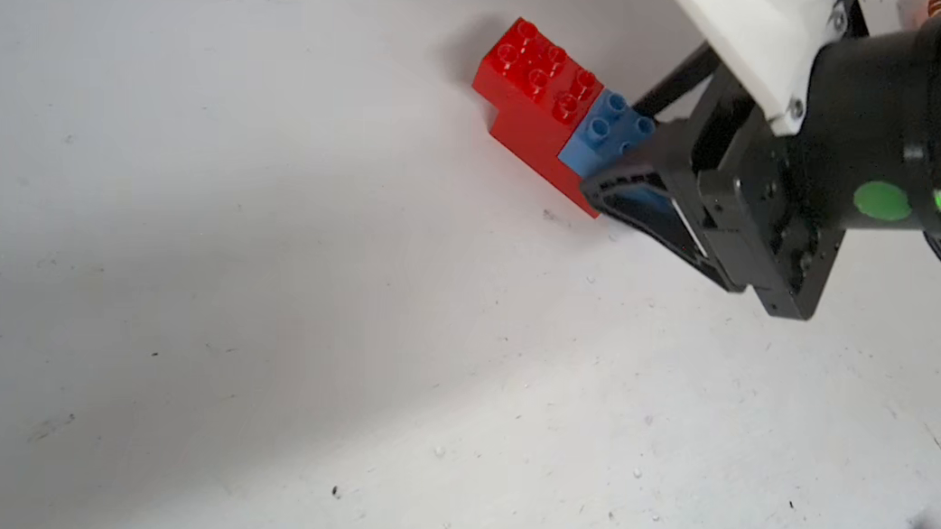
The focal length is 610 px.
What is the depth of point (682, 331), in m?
0.286
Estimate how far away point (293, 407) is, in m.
0.221
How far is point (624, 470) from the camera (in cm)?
25.4
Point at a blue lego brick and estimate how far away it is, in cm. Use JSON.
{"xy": [611, 129], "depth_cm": 26.3}
